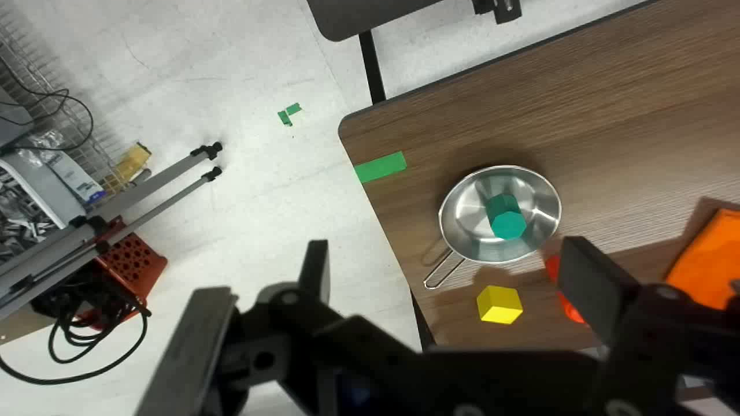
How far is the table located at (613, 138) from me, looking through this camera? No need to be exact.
~0.47 m

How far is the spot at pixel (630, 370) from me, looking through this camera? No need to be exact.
~0.08 m

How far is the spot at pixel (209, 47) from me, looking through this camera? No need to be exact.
~1.12 m

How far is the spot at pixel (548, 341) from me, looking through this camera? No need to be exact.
~0.64 m

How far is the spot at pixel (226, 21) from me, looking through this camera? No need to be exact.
~1.09 m

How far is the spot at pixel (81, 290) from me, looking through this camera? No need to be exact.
~1.31 m

